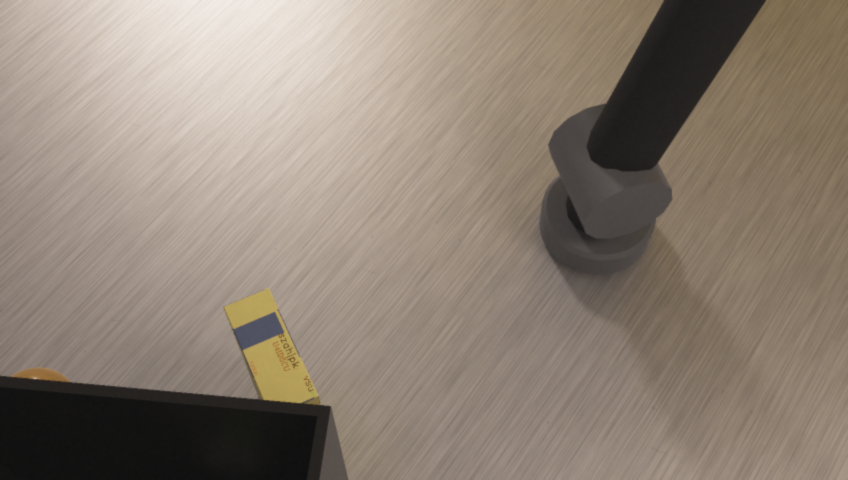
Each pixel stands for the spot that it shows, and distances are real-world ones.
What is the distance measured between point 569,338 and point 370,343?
0.19m

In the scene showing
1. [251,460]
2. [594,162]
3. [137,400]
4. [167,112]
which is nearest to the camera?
[137,400]

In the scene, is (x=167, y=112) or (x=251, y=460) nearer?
(x=251, y=460)

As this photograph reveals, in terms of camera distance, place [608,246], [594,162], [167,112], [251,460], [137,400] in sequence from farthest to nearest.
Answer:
[167,112], [608,246], [594,162], [251,460], [137,400]

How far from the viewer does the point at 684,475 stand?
861 mm

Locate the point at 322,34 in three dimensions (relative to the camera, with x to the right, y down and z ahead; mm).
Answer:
(-115, -233, 1129)

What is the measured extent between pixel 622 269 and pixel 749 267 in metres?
0.12

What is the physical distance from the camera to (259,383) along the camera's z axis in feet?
2.37

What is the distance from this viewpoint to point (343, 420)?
0.89 metres

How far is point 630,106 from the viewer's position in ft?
2.66

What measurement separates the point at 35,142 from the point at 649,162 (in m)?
0.64

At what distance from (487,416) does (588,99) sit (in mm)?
381

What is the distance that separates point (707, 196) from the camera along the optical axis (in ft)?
3.32

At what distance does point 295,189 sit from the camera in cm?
102.0

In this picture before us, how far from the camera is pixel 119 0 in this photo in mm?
1160

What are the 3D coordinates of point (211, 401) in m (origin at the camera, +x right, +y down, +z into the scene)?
(-0.142, 0.108, 0.666)

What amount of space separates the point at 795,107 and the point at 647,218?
0.28 meters

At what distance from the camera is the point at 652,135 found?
32.33 inches

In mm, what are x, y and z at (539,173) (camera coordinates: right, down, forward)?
(119, -69, 1027)

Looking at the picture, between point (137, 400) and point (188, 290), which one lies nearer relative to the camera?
point (137, 400)

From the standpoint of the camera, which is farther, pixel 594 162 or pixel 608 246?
pixel 608 246

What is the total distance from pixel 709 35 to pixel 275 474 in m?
0.47

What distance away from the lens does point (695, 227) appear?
99.2 cm
